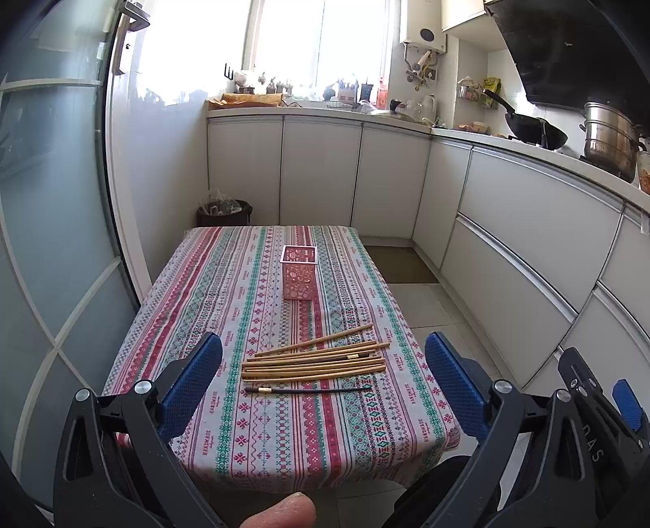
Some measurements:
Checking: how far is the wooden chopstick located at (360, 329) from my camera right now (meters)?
0.474
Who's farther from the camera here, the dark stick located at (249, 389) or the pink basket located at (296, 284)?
pink basket
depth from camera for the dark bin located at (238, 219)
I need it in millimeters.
1083
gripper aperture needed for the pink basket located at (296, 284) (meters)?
0.066
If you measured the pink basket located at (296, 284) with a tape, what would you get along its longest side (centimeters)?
11.9
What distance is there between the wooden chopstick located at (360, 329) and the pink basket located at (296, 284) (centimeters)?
15.9
